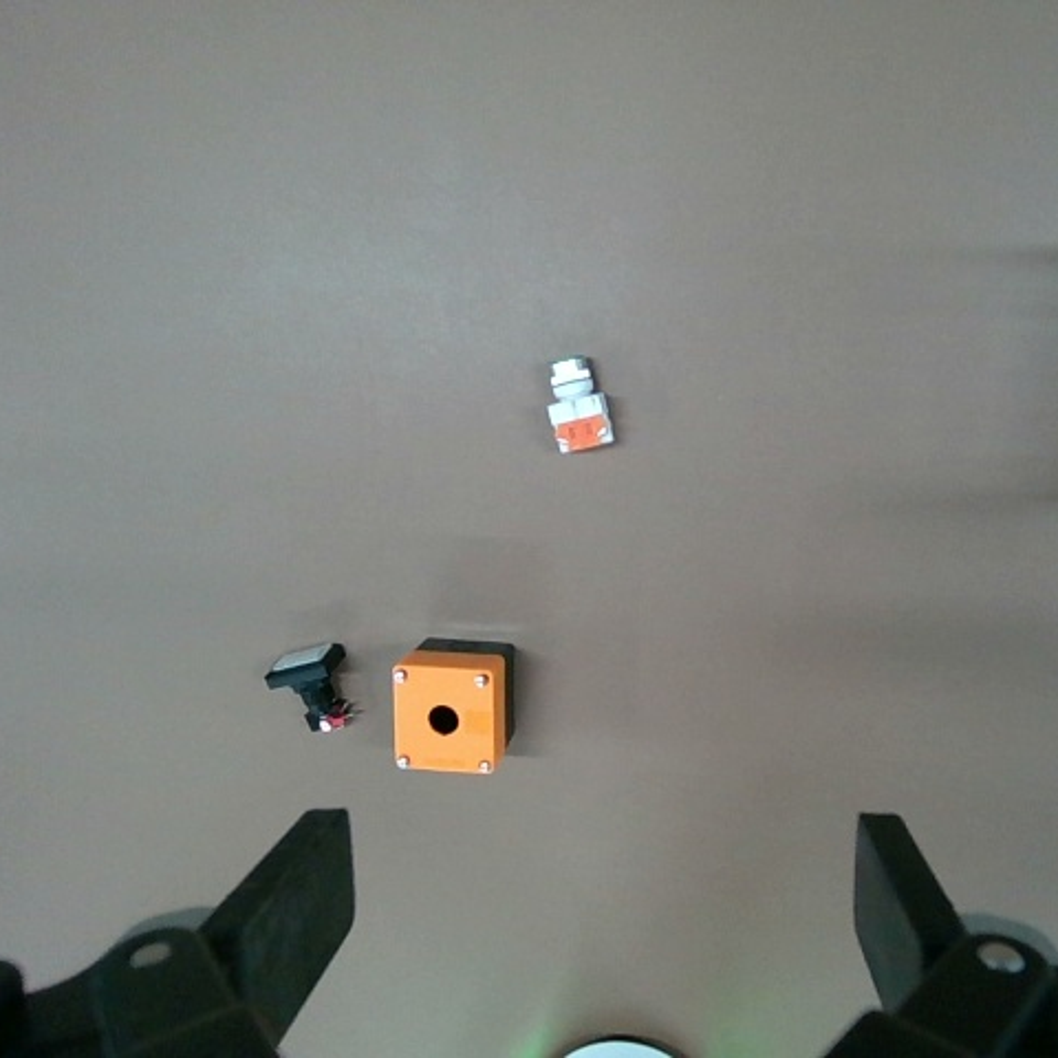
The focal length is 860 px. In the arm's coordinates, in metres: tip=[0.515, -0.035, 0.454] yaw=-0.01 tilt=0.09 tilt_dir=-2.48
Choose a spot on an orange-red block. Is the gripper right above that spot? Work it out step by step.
Orange-red block: at (580, 411)
Going straight down, the gripper lands at: (690, 530)
Offset right in the picture ≈ -0.072 m
Offset up in the picture ≈ 0.086 m
Picture right, in the arm's axes = (cos(yaw), sin(yaw)) = (cos(-0.01), sin(-0.01)) = (1.000, -0.010)
Picture up, in the arm's axes = (-sin(yaw), cos(yaw)) = (0.010, 1.000)
Move = offset right * picture right + offset up * picture up = -0.072 * (1.000, -0.010) + 0.086 * (0.010, 1.000) = (-0.071, 0.087) m
Target = tip + move = (0.515, -0.035) + (-0.071, 0.087) = (0.444, 0.052) m
Length of the move = sqrt((-0.071)^2 + 0.087^2) = 0.112 m
Lined up (within 0.02 m)? 0.112 >= 0.02, so no
